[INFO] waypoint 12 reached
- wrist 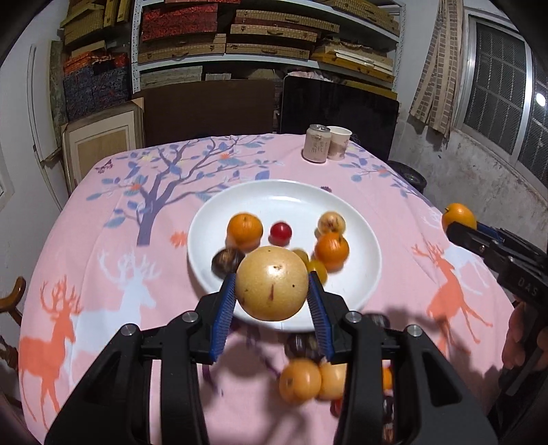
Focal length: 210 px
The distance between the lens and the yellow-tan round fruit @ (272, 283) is 10.3 centimeters.
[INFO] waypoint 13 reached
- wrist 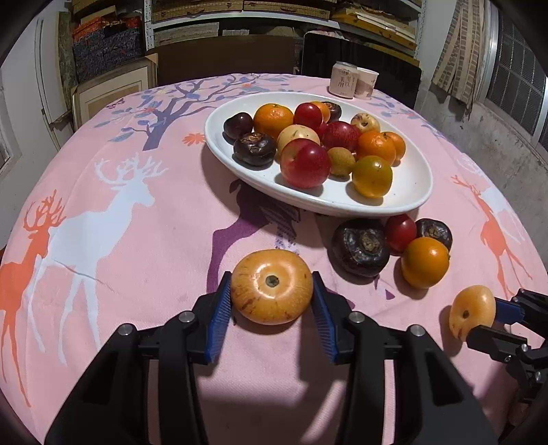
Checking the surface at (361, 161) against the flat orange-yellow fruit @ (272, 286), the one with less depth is the flat orange-yellow fruit @ (272, 286).
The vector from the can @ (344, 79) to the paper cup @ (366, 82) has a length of 7.3 centimeters.
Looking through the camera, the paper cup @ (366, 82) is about 40.0 centimeters away.
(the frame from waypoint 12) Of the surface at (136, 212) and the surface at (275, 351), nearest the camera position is the surface at (275, 351).
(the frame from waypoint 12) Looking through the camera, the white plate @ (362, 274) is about 25.4 centimeters away.
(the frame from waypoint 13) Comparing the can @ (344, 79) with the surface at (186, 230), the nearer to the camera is the surface at (186, 230).
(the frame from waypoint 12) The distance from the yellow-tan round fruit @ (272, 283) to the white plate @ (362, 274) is 19.6 centimeters.
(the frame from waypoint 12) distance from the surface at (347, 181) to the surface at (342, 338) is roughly 44.8 centimeters
